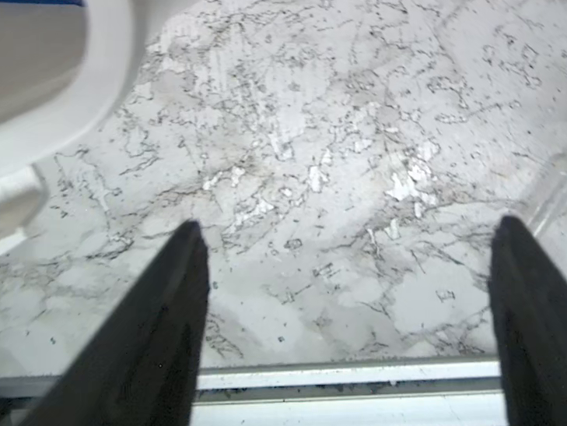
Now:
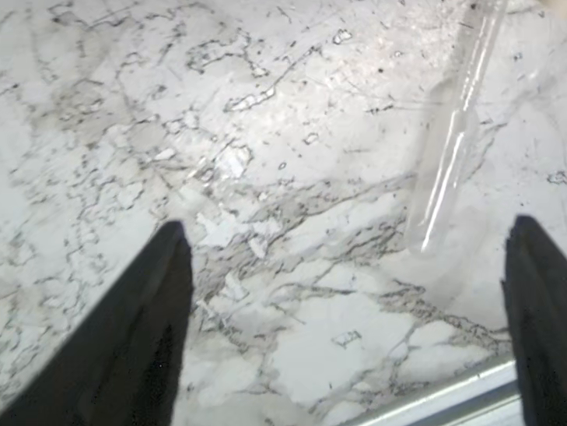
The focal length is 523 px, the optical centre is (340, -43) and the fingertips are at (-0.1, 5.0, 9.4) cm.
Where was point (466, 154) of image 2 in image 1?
[559, 203]
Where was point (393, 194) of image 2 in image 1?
[509, 209]
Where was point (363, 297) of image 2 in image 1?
[466, 271]
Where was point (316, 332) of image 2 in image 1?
[429, 282]
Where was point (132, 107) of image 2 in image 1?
[387, 95]
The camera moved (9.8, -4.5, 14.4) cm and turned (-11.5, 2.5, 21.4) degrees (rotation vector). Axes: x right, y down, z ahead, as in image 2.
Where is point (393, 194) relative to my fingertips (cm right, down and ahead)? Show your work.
Same point in image 1: (509, 209)
Lens distortion: small
Corrected for the turn = (509, 209) rotated by (11.5, -2.5, -21.4) degrees = (531, 22)
Shift in y = 22 - 194 = -172 px
Pixels from centre = 22 - (-43) = 65 px
Depth = (focal length * move down - pixels from centre * move ahead) / shift = (523 * (-4.5) - 65 * 14.4) / (-172) = (-2353.5 - 936) / (-172) = -3289.5 / (-172) = 19.1 cm
Right of the camera: about 1.9 cm
Down from the camera: about 8.1 cm
Offset = (right, down, depth) - fingertips = (1.9, 8.1, 19.1) - (-0.1, 5.0, 9.4) = (2.0, 3.1, 9.7) cm
If I closed now, would that point be between the fingertips? no
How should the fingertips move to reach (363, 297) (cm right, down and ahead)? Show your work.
Same point in image 1: (466, 271)
Lens distortion: small
Corrected for the turn = (466, 271) rotated by (11.5, -2.5, -21.4) degrees = (511, 86)
Shift in y = 86 - 297 = -211 px
Pixels from centre = 86 - (-43) = 129 px
Depth = (focal length * move down - pixels from centre * move ahead) / shift = (523 * (-4.5) - 129 * 14.4) / (-211) = (-2353.5 - 1857.6) / (-211) = -4211.1 / (-211) = 20.0 cm
Right of the camera: about 0.9 cm
Down from the camera: about 12.2 cm
Offset = (right, down, depth) - fingertips = (0.9, 12.2, 20.0) - (-0.1, 5.0, 9.4) = (1.0, 7.2, 10.6) cm
If I closed now, would that point be between the fingertips? no
